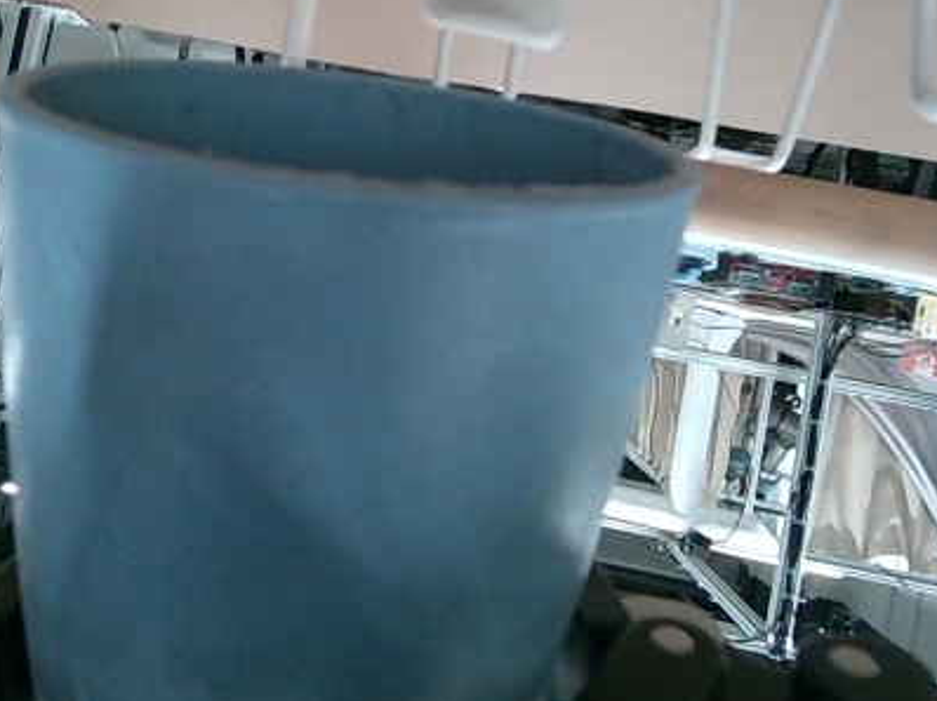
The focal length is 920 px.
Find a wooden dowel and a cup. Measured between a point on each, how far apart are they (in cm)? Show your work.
Wooden dowel: pixel (884, 222), depth ≈ 16.5 cm
Cup: pixel (316, 419), depth ≈ 7.9 cm
Gap across the image ≈ 10.0 cm
Depth gap = 16.5 - 7.9 = 8.6 cm
Straight-line distance = √(gap across the image² + depth gap²) = √(10.0² + 8.6²) = 13.2 cm
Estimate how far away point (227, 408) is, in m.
0.079
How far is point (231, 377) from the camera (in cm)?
7.7
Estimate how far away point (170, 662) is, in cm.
9.0
